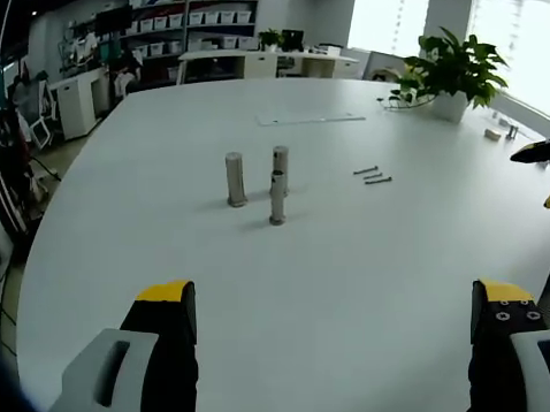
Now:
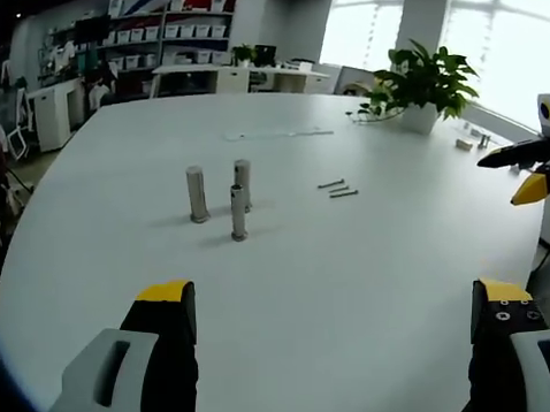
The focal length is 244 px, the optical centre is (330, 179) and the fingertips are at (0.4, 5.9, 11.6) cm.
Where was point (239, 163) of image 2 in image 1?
[278, 149]
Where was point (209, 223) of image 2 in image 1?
[247, 208]
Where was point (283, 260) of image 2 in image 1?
[320, 244]
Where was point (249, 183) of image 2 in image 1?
[287, 169]
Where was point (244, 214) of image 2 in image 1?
[283, 199]
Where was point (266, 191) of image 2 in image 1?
[303, 177]
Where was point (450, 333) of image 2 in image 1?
[462, 326]
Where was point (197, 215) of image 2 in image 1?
[234, 200]
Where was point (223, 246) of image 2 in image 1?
[261, 231]
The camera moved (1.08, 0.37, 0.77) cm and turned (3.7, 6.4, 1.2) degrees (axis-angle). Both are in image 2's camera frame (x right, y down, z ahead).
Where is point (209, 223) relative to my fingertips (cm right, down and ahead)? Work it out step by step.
In image 1: (247, 208)
Lens distortion: too large to triangulate
Depth by eye ~ 25.9 cm
Right of the camera ~ -14.1 cm
Down from the camera ~ 5.3 cm
From the fingertips = (right, down, depth) - fingertips = (-14.1, 5.3, 25.9) - (0.4, 5.9, 11.6) = (-14.5, -0.6, 14.3) cm
Between the fingers? no
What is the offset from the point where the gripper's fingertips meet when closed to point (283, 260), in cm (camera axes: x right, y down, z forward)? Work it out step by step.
In image 1: (320, 244)
Lens distortion: too large to triangulate
Depth by eye ~ 23.6 cm
Right of the camera ~ -4.7 cm
Down from the camera ~ 8.3 cm
From the fingertips = (right, down, depth) - fingertips = (-4.7, 8.3, 23.6) - (0.4, 5.9, 11.6) = (-5.1, 2.4, 12.0) cm
Between the fingers? no
